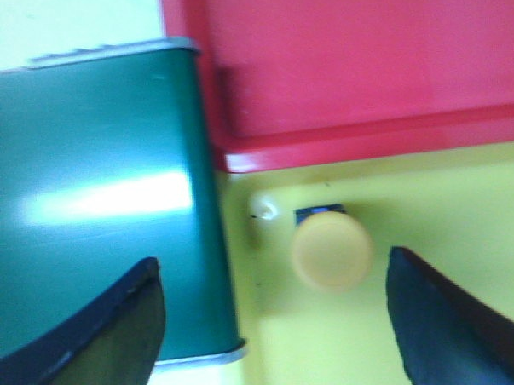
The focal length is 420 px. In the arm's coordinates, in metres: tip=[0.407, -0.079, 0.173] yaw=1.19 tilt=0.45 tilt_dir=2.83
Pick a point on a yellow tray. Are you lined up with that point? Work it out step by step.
Yellow tray: pixel (460, 207)
Where the gripper would land: (285, 255)
Offset right in the image ≈ 0.108 m
Offset up in the image ≈ 0.020 m
Image right, in the arm's axes = (cos(yaw), sin(yaw)) = (cos(1.19), sin(1.19)) = (0.372, 0.928)
Image up, in the arm's axes = (-sin(yaw), cos(yaw)) = (-0.928, 0.372)
Move = offset right × image right + offset up × image up = 0.108 × (0.372, 0.928) + 0.020 × (-0.928, 0.372) = (0.022, 0.108) m
Target = tip + move = (0.407, -0.079) + (0.022, 0.108) = (0.429, 0.029) m
Distance to move = √(0.022² + 0.108²) = 0.110 m
Lined up (within 0.02 m)? 0.110 ≥ 0.02, so no
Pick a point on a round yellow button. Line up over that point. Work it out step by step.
Round yellow button: pixel (332, 250)
Where the gripper would land: (285, 255)
Offset right in the image ≈ 0.021 m
Offset up in the image ≈ 0.002 m
Image right, in the arm's axes = (cos(yaw), sin(yaw)) = (cos(1.19), sin(1.19)) = (0.372, 0.928)
Image up, in the arm's axes = (-sin(yaw), cos(yaw)) = (-0.928, 0.372)
Move = offset right × image right + offset up × image up = 0.021 × (0.372, 0.928) + 0.002 × (-0.928, 0.372) = (0.006, 0.020) m
Target = tip + move = (0.407, -0.079) + (0.006, 0.020) = (0.413, -0.059) m
Distance to move = √(0.006² + 0.020²) = 0.021 m
Lined up before the move (within 0.02 m)? 0.021 ≥ 0.02, so no
